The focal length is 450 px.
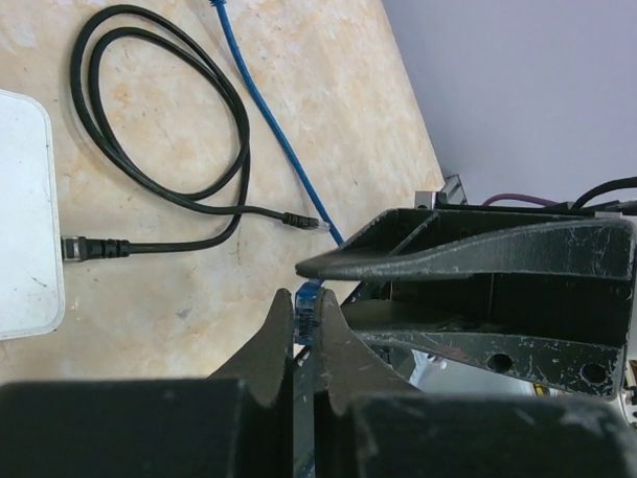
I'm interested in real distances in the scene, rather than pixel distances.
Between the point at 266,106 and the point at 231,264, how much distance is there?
0.140 m

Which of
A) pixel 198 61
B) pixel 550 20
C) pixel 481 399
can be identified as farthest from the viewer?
pixel 550 20

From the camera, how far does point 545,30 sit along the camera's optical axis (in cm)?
63.4

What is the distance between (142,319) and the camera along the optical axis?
241 millimetres

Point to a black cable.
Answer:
[242, 129]

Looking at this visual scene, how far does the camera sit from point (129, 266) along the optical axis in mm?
241

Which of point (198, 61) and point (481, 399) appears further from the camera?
point (198, 61)

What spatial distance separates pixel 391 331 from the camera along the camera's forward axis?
0.171m

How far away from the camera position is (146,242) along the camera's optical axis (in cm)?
25.3

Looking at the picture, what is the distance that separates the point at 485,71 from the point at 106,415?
75.3 centimetres

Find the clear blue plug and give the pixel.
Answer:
(308,304)

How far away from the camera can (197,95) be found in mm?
311

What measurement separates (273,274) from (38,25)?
20.7 centimetres

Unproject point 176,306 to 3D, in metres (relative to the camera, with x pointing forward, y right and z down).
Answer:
(0.260, -0.083, 0.040)

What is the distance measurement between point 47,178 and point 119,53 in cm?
11.0

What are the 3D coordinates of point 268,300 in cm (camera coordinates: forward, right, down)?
(32.5, -3.6, 4.4)

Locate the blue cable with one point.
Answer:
(290, 151)

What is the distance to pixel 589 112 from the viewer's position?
645 millimetres

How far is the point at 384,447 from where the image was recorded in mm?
32

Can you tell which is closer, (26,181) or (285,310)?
(285,310)
